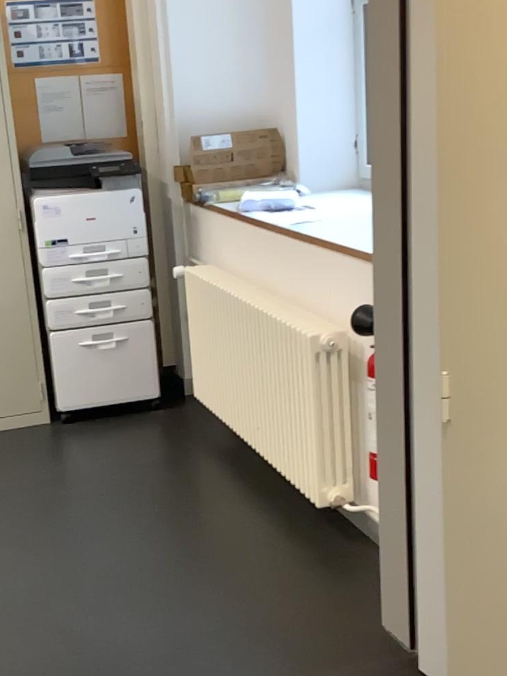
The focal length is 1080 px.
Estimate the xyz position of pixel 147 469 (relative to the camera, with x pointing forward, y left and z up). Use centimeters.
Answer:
(431, 42, -53)

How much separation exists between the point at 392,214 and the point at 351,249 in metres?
1.16

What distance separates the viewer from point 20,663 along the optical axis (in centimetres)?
291

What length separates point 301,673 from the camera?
9.16ft

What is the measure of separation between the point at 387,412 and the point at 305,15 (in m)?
2.65

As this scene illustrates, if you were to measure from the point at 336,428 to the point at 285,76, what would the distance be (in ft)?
6.90

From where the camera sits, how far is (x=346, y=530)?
366cm

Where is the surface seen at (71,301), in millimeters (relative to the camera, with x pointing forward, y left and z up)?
(4866, 822, 167)

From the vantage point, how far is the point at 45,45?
4.78 metres

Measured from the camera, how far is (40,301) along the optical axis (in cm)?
482

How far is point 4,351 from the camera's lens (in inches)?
193

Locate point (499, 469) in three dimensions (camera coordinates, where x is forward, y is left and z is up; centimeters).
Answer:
(175, -39, -21)

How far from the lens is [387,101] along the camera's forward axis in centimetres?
254

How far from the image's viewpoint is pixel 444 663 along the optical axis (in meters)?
2.08

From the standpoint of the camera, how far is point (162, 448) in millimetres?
4535
